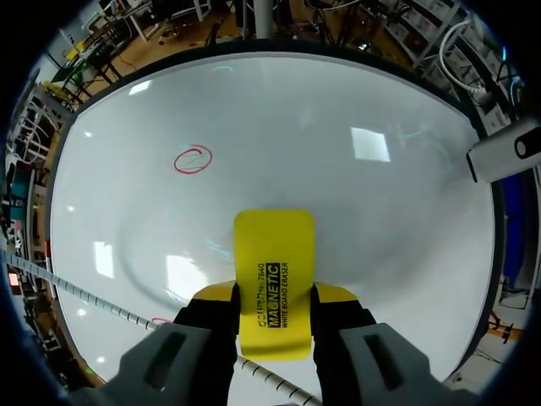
What's the length of the vector from point (399,319) to point (192,116) (m)?
=> 0.287 metres
what's the real distance point (379,311) to point (139,293)
Use m.
=> 0.228 metres
Judging from the image, how far is point (326,235) from point (397,246) (m)?
=> 0.071 metres
So how far away from us is point (326,235) in this picture (m)?
=> 0.130 metres
Report the depth value at point (139,293). Use m.
=> 0.121 metres
depth of point (399,319)
Use m.
=> 0.118 metres
